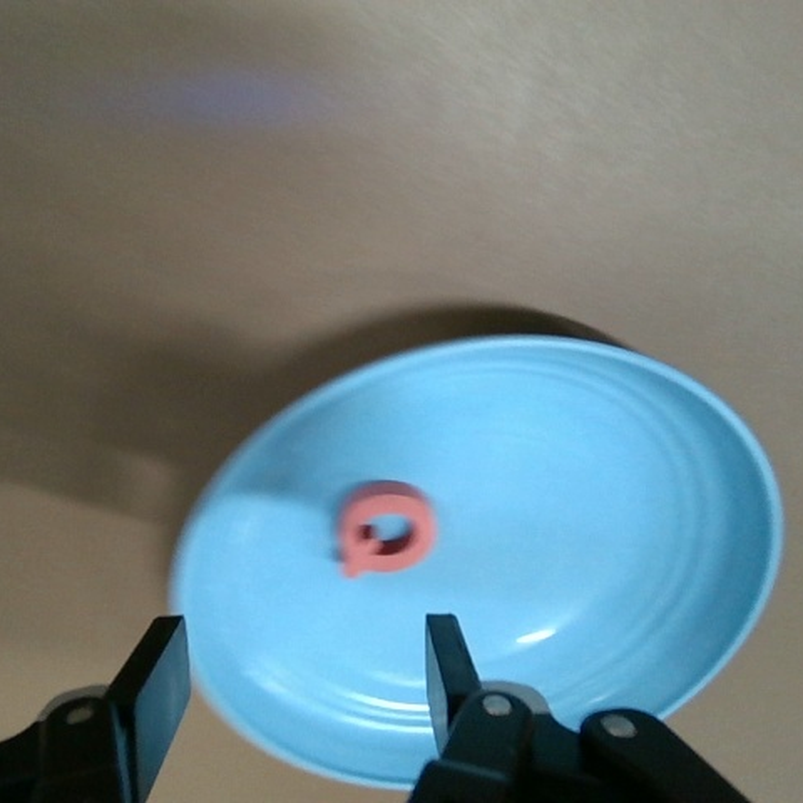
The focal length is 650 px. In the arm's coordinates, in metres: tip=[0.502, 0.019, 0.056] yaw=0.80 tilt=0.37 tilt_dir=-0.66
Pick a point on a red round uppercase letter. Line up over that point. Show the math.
Red round uppercase letter: pixel (387, 526)
Spot straight below the gripper: (306, 515)
Offset right in the picture ≈ 0.025 m
Offset up in the picture ≈ -0.005 m
Picture right, in the arm's axes = (cos(yaw), sin(yaw)) = (cos(0.80), sin(0.80)) = (0.697, 0.717)
Picture up, in the arm's axes = (-sin(yaw), cos(yaw)) = (-0.717, 0.697)
Move = offset right · picture right + offset up · picture up = 0.025 · (0.697, 0.717) + (-0.005) · (-0.717, 0.697) = (0.021, 0.014) m
Target = tip + move = (0.502, 0.019) + (0.021, 0.014) = (0.523, 0.033) m
Length of the move = √(0.021² + 0.014²) = 0.025 m
Already lined up (within 0.02 m)? 0.025 ≥ 0.02, so no
